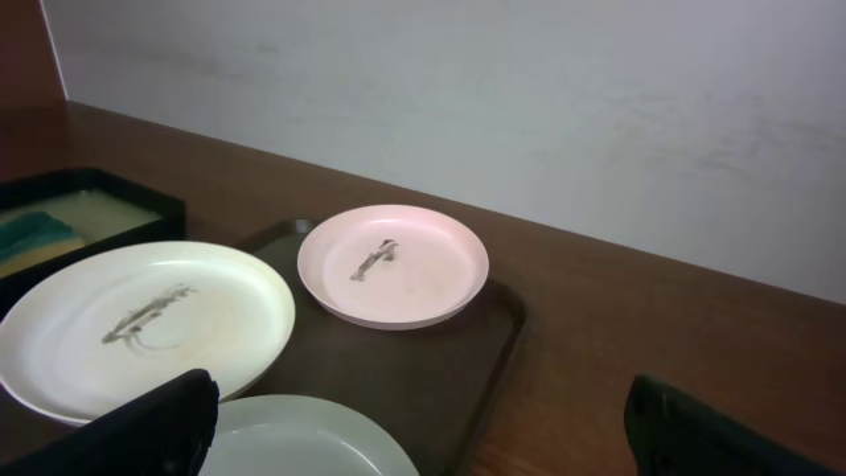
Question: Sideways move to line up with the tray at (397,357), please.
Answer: For the tray at (397,357): 0.8in left.

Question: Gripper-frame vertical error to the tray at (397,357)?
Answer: Move 6.4in down.

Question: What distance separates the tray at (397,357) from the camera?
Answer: Roughly 13.7in from the viewpoint.

